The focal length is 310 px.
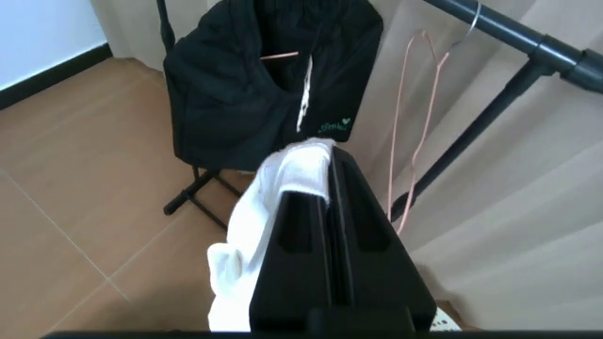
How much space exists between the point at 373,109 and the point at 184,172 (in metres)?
1.07

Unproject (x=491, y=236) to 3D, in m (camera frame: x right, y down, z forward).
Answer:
(0.586, 0.212, 0.924)

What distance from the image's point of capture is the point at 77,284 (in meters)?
1.19

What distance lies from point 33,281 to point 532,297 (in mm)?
1765

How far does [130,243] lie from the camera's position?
1315 millimetres

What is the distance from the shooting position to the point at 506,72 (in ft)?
1.91

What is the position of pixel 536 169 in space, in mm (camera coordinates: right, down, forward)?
(537, 4, 684)

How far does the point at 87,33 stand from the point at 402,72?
1.79 m

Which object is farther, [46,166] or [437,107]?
[46,166]

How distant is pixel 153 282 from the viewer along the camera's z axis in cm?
125.8

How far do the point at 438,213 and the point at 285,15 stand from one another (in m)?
0.77

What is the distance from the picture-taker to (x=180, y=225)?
4.610ft

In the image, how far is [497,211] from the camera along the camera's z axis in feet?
2.71

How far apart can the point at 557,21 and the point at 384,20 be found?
0.30 meters

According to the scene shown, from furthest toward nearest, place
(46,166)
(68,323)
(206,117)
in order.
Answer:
(46,166) > (68,323) > (206,117)

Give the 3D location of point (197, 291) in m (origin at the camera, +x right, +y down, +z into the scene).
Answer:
(-0.424, 0.520, 1.273)

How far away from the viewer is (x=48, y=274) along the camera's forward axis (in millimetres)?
1181

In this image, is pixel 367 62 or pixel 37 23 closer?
pixel 367 62

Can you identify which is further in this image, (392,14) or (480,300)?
(480,300)

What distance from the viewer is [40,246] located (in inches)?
48.32

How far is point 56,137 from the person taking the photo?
58.74 inches

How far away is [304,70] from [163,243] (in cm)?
107.9

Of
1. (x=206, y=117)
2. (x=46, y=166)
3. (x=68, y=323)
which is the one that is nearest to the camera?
(x=206, y=117)
